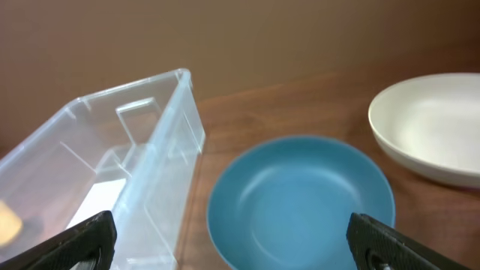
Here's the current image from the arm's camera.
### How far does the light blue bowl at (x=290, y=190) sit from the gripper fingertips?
25.1 cm

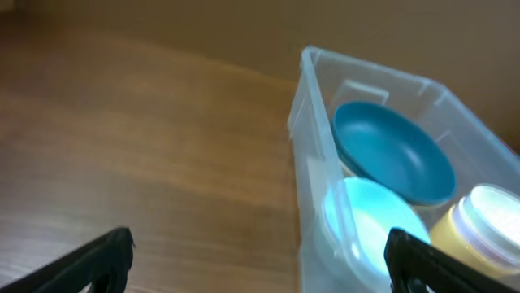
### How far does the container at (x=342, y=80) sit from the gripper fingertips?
42.8 cm

